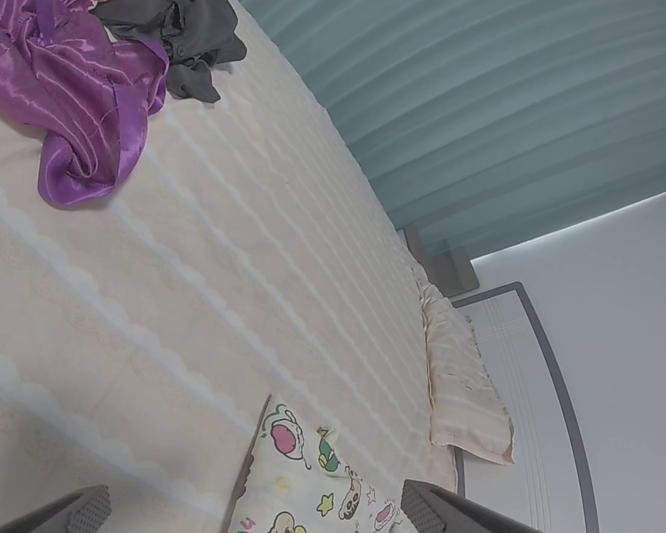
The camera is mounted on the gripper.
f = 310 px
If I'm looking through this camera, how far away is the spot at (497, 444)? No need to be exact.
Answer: 899 mm
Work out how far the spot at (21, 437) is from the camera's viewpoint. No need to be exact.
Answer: 89 mm
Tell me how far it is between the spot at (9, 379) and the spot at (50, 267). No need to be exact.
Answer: 75 mm
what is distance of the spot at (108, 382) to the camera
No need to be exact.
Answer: 148 mm
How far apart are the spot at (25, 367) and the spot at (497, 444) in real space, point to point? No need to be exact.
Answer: 1190 mm
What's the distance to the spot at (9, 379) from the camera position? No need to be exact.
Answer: 96 mm
